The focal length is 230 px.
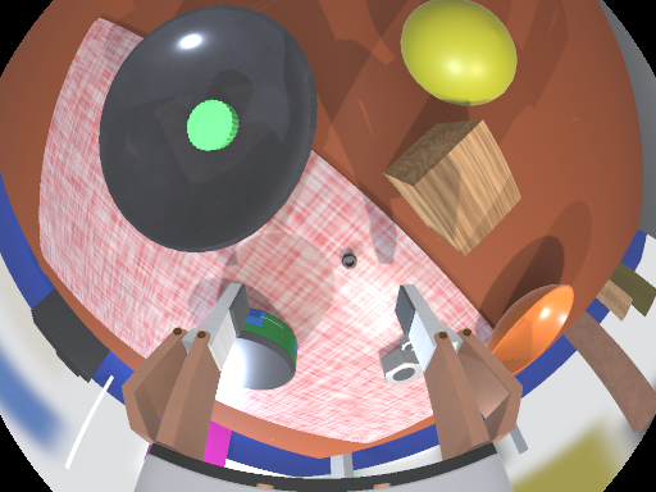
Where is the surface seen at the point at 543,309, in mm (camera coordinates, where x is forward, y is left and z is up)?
(198, -284, -83)

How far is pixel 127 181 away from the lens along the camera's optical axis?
10.8 cm

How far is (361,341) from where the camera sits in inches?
7.95

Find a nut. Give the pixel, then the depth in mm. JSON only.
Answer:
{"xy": [349, 264], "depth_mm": 164}

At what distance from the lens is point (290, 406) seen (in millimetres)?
258

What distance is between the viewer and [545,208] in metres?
0.15

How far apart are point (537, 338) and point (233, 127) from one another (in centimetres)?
40.9

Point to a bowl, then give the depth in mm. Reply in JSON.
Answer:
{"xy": [158, 145], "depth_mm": 118}

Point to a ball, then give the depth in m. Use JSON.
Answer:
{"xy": [459, 51], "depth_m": 0.062}

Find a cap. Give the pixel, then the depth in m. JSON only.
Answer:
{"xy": [212, 124], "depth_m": 0.108}

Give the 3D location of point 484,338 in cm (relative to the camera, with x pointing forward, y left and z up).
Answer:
(21.9, -19.2, -11.4)

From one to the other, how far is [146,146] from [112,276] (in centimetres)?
15.4

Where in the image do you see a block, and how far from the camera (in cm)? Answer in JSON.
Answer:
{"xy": [456, 182], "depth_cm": 9.4}

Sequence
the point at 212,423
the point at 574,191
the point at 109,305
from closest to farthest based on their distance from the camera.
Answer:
the point at 574,191
the point at 109,305
the point at 212,423

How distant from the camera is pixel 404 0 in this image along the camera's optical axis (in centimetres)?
8.6

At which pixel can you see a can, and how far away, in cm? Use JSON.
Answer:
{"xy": [262, 354], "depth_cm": 15.7}

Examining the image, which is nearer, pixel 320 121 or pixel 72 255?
pixel 320 121

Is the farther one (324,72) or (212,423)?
(212,423)

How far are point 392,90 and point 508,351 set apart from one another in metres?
0.33

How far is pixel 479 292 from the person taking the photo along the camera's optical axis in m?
0.19

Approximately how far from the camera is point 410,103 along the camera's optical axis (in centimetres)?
12.2

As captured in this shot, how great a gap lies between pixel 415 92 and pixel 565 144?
183 mm

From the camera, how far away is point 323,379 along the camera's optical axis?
228mm
